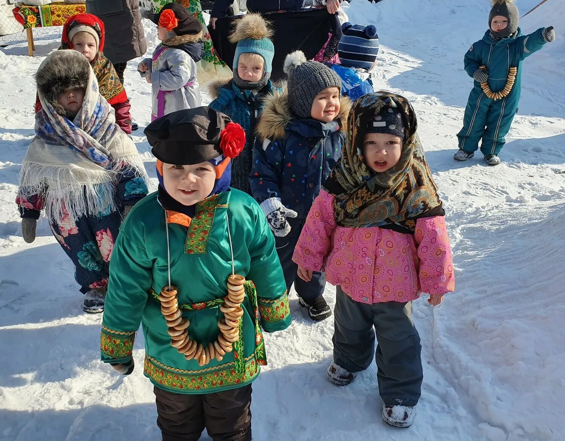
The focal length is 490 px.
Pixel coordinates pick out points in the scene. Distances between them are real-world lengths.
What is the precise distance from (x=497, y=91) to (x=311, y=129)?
11.1 feet

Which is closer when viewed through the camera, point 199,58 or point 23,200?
point 23,200

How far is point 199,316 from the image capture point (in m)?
1.75

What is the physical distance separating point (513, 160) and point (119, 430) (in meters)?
4.71

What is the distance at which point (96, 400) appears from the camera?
2.34m

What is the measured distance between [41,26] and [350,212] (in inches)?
301

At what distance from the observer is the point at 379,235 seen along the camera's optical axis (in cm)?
199

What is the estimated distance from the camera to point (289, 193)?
2.63 meters

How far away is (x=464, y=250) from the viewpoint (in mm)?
3414

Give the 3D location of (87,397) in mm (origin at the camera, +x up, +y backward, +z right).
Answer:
(-859, -2365, -947)

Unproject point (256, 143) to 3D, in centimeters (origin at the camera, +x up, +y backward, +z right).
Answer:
(41, -263, -14)

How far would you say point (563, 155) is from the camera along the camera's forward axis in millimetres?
5363

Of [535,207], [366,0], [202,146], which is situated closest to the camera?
[202,146]

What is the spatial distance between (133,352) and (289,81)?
170cm

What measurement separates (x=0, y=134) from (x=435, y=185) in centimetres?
499

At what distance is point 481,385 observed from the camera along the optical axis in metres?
2.31

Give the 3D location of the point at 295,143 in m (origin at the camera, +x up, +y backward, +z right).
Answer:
(0.40, -2.54, 0.07)

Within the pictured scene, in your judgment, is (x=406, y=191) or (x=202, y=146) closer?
(x=202, y=146)

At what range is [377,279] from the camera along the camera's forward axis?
2.02 m

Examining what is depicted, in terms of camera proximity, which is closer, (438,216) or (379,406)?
(438,216)

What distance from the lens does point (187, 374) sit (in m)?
1.77

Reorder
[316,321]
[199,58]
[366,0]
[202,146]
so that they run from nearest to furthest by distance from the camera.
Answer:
[202,146] < [316,321] < [199,58] < [366,0]

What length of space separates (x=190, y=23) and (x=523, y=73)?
6643mm
